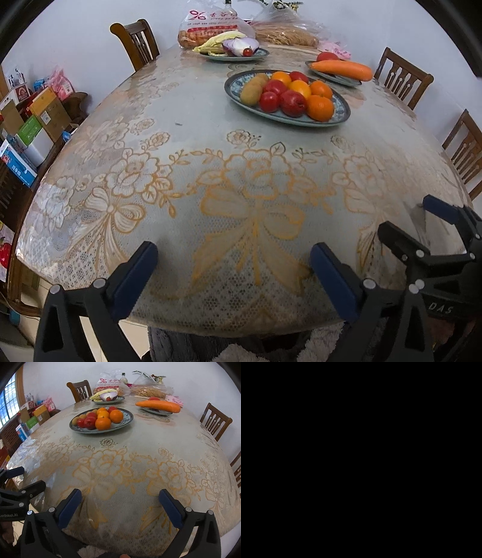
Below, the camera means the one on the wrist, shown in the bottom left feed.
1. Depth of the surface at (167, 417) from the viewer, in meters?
roughly 0.293 meters
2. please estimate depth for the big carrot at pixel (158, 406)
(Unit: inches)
roughly 10.9 inches
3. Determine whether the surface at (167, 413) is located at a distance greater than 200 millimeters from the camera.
yes
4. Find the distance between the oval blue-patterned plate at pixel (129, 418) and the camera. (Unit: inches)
roughly 8.9 inches
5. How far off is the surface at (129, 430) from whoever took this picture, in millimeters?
roughly 213 millimeters
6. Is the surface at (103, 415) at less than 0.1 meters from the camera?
no
